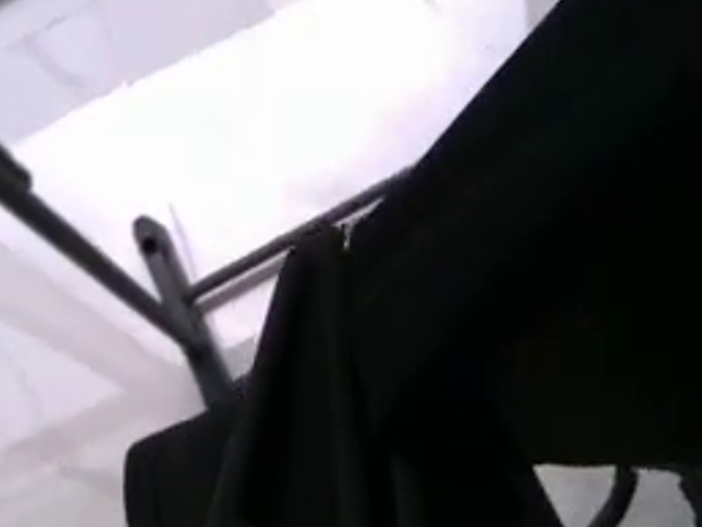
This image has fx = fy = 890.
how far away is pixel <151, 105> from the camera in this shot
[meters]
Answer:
approximately 1.227 m
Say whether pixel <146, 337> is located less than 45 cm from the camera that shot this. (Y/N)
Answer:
N
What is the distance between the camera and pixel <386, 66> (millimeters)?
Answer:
approximately 1183 mm
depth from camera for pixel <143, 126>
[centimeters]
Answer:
approximately 121.8 cm
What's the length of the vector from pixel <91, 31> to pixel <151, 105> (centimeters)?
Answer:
approximately 16.9 cm
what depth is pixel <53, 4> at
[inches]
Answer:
approximately 51.7 in
